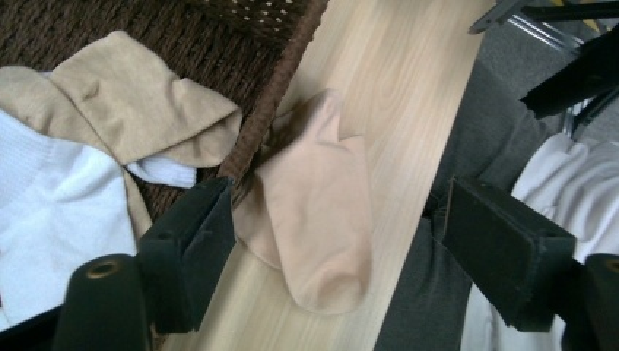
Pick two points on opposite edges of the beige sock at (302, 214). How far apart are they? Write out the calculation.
Physical size ≈ 15.9 cm
Opposite edges: (292, 114), (312, 310)
Apparent size = sqrt((312 - 292)^2 + (310 - 114)^2) = 197 px
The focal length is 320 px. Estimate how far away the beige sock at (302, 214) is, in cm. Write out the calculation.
Depth = focal length * physical size / apparent size = 320 * 15.9 / 197 = 25.8 cm
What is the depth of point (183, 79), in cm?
22.0
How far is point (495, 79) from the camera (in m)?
0.394
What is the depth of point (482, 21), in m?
0.237
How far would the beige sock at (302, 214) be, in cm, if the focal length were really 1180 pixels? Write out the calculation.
Depth = focal length * physical size / apparent size = 1180 * 15.9 / 197 = 95.2 cm
